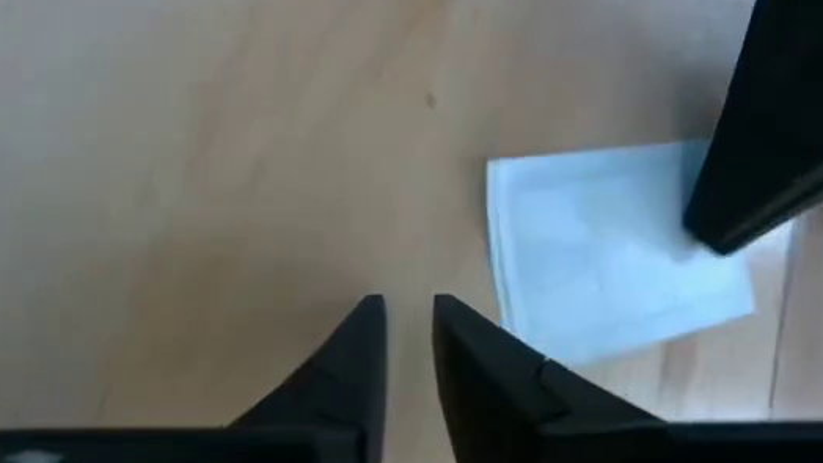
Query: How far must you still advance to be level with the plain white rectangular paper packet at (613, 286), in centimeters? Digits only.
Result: 2.7
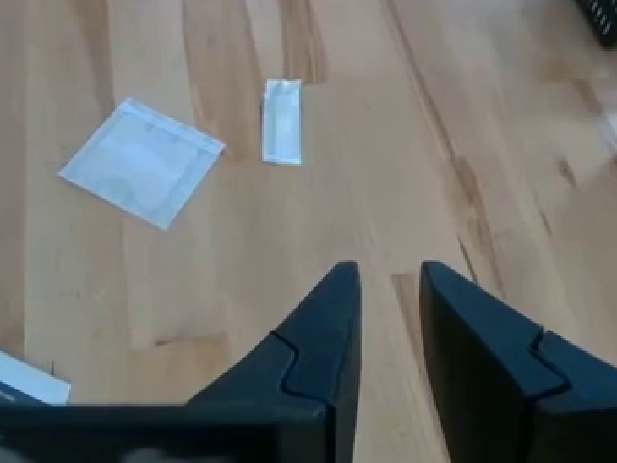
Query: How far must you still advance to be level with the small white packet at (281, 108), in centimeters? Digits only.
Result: 23.0
